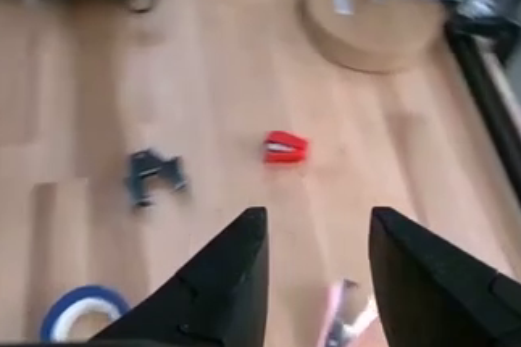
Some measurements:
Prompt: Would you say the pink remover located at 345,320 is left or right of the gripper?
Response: Right.

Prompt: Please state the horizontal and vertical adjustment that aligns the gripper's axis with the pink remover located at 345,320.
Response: It's 1.7 inches right and 8.3 inches down.

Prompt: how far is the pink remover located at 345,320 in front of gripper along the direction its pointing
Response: 8.9 inches along the approach axis.

